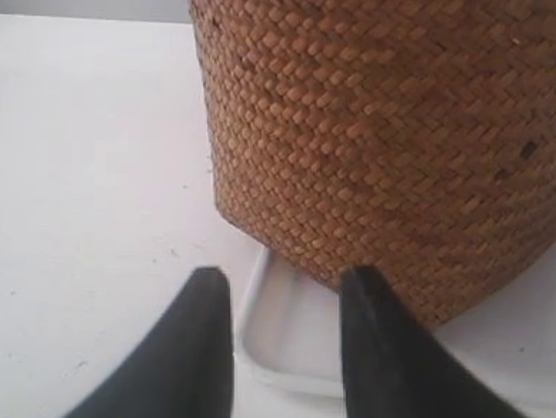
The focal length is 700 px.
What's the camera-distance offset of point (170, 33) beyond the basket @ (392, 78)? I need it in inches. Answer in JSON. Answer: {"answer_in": 19.6}
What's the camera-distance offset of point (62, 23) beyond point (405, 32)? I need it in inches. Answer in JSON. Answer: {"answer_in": 21.9}
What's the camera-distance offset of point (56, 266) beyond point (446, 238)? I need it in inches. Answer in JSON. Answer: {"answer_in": 4.2}
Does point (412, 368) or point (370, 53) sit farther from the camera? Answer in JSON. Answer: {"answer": "point (370, 53)"}
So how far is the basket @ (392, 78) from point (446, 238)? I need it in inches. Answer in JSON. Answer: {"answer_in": 3.5}
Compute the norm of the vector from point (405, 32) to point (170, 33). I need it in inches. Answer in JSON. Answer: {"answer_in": 21.8}
